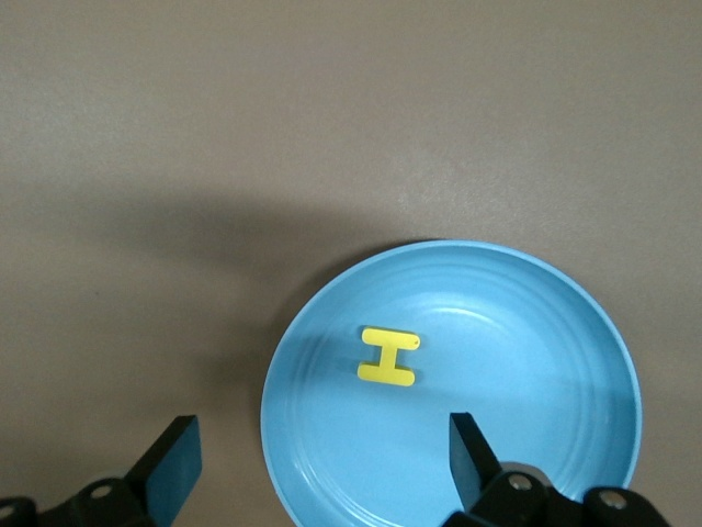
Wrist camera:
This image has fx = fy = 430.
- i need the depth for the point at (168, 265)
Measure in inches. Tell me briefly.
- In this image, the depth of the point at (168, 265) is roughly 9.5 inches.
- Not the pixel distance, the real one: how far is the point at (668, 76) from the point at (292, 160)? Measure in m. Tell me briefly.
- The point at (292, 160) lies at a distance from the point at (668, 76) of about 0.206 meters.
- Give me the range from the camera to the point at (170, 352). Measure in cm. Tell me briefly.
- The point at (170, 352) is at a depth of 24.5 centimeters.
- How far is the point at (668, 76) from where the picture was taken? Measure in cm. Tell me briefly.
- From the viewpoint of this photo, the point at (668, 76) is 22.3 centimeters away.
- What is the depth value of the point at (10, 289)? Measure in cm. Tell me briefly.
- Measured from the camera, the point at (10, 289) is 24.4 centimeters away.
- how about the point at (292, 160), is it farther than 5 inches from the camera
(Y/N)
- Y
